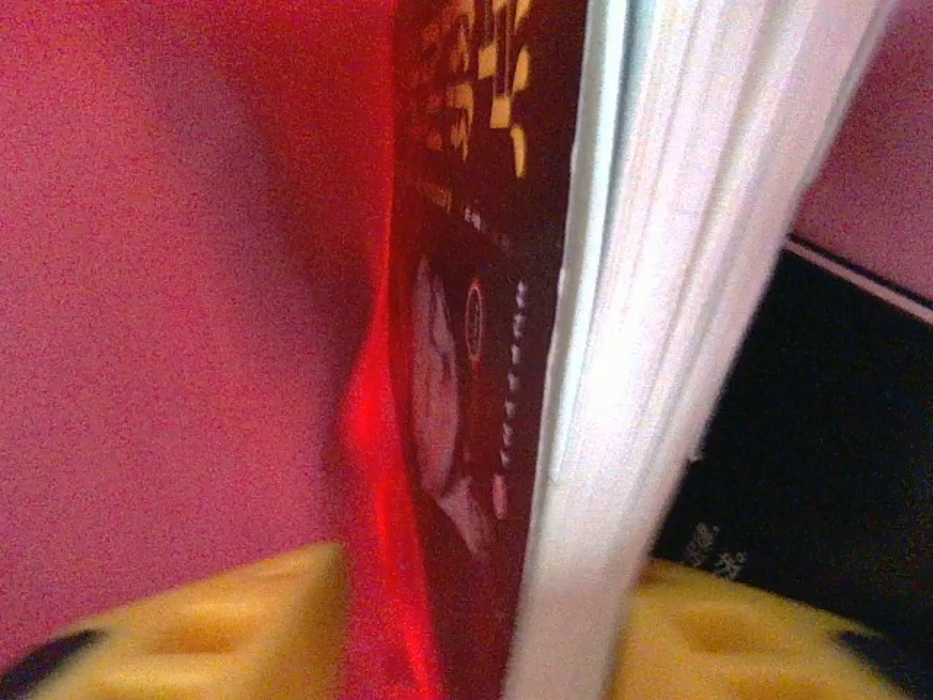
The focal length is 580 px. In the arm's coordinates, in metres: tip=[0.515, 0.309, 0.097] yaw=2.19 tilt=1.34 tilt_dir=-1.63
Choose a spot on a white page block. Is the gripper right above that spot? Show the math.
White page block: pixel (642, 292)
Going straight down, the gripper lands at: (469, 573)
Gap right in the picture ≈ 0.048 m
Gap up in the picture ≈ 0.033 m
Picture right, in the arm's axes = (cos(yaw), sin(yaw)) = (cos(2.19), sin(2.19)) = (-0.580, 0.814)
Picture up, in the arm's axes = (-sin(yaw), cos(yaw)) = (-0.814, -0.580)
Move = gap right × picture right + gap up × picture up = 0.048 × (-0.580, 0.814) + 0.033 × (-0.814, -0.580) = (-0.055, 0.020) m
Target = tip + move = (0.515, 0.309) + (-0.055, 0.020) = (0.460, 0.329) m
Distance to move = √((-0.055)² + 0.020²) = 0.059 m
Lined up (within 0.02 m)? 0.059 ≥ 0.02, so no
